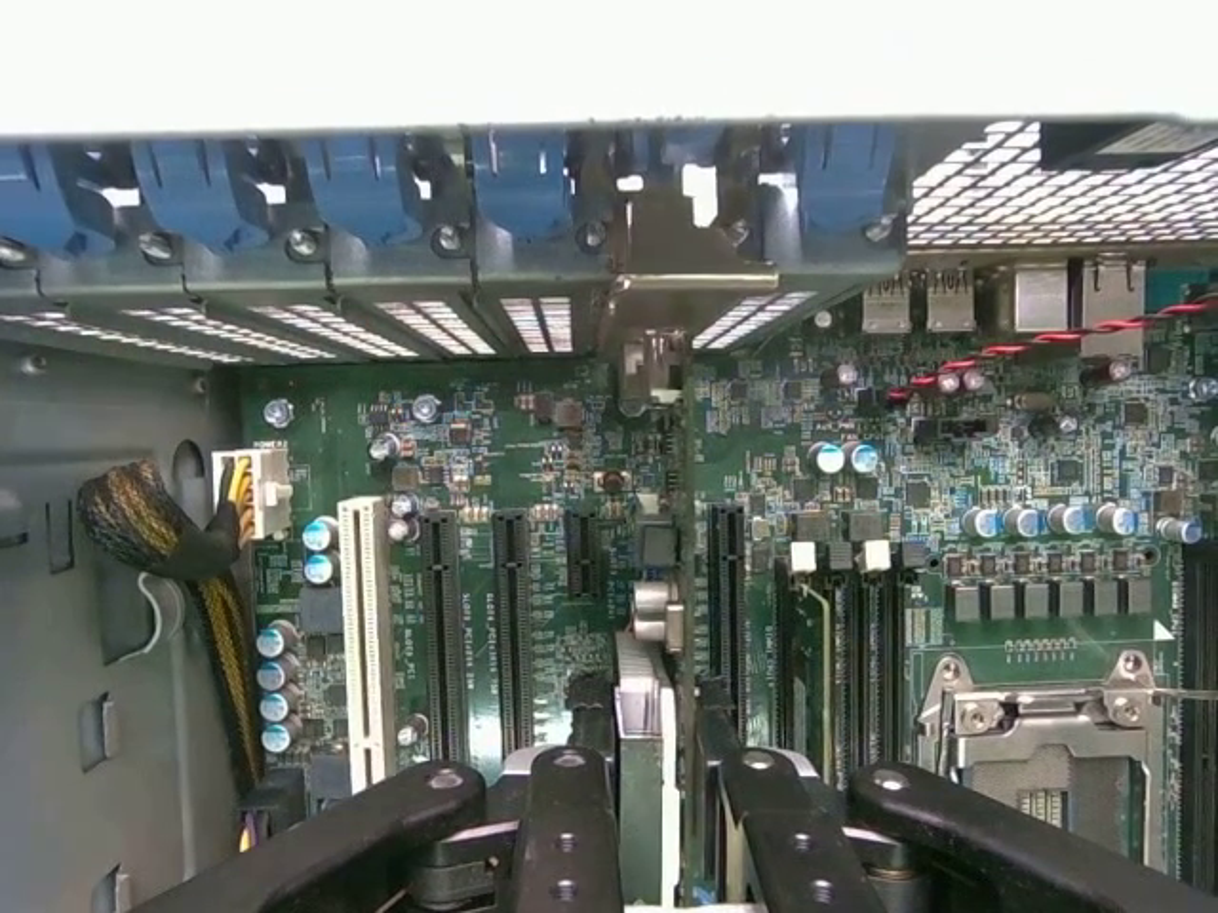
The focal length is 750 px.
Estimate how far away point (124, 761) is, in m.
0.165
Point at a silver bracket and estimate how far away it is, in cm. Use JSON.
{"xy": [657, 288], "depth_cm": 11.1}
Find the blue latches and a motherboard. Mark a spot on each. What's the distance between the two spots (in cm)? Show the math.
Blue latches: pixel (364, 189), depth ≈ 9.2 cm
Motherboard: pixel (914, 476), depth ≈ 21.9 cm
Gap in the image plane ≈ 12.6 cm
Depth gap = 21.9 - 9.2 = 12.7 cm
Distance = √(gap in the image plane² + depth gap²) = √(12.6² + 12.7²) = 17.9 cm
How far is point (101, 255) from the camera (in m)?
0.102
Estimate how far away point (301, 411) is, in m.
0.212
